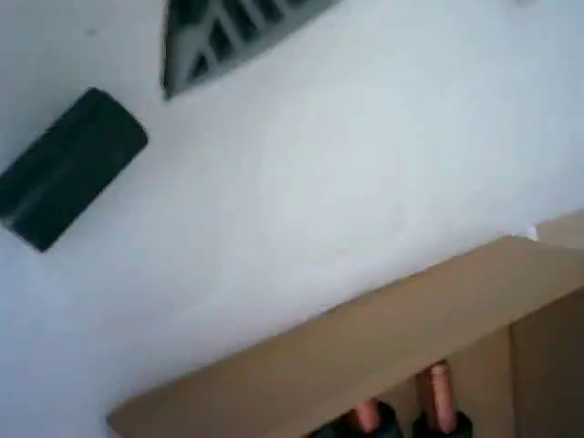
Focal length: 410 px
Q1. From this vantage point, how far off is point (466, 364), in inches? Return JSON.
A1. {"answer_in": 7.1}

